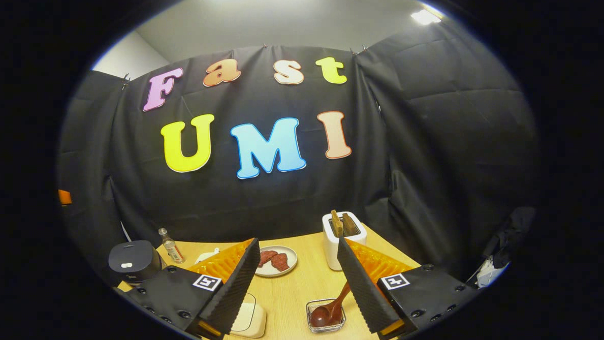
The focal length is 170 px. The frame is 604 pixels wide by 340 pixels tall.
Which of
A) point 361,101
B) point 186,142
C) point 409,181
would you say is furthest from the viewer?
point 361,101

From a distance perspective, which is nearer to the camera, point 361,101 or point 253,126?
point 253,126

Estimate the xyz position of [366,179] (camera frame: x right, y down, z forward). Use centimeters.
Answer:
(41.8, 6.6, 99.7)

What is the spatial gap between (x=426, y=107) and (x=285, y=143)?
0.82m

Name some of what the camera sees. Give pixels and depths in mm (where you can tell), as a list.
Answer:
- tabletop (297, 286): 402 mm
- pale flat block (249, 319)
- rice cooker (133, 261)
- small bottle (171, 246): 454 mm
- small clear dish (327, 329)
- white plate (278, 273): 458 mm

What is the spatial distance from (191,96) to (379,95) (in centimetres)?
119.7

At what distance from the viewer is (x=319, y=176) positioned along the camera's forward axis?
0.94m

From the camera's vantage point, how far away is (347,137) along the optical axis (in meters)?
0.98

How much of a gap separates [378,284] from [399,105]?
1039mm

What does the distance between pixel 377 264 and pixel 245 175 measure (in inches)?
32.20

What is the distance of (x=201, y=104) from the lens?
720mm

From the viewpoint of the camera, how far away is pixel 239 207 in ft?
2.68

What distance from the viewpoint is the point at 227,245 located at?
0.69 m

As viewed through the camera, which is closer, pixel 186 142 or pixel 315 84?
pixel 186 142

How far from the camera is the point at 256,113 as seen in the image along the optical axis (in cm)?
82.2

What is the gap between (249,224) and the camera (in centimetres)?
83.6

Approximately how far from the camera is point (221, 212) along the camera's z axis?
786 mm

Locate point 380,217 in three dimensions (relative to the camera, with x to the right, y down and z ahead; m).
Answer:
(0.524, 0.355, 0.940)
